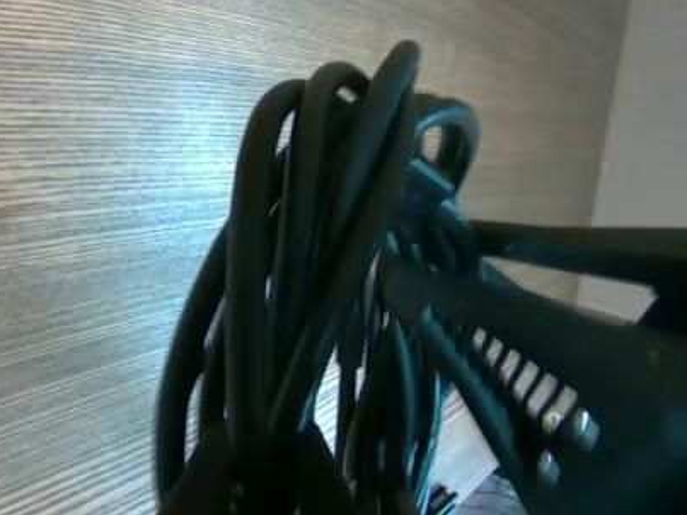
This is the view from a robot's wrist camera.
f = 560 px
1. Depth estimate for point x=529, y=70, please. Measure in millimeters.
about 565mm
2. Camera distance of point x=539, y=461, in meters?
about 0.144m
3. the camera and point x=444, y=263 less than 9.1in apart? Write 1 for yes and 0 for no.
1
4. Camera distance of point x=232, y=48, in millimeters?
about 271mm
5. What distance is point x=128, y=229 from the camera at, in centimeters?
about 24.4cm
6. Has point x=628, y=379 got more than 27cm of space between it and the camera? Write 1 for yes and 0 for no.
0
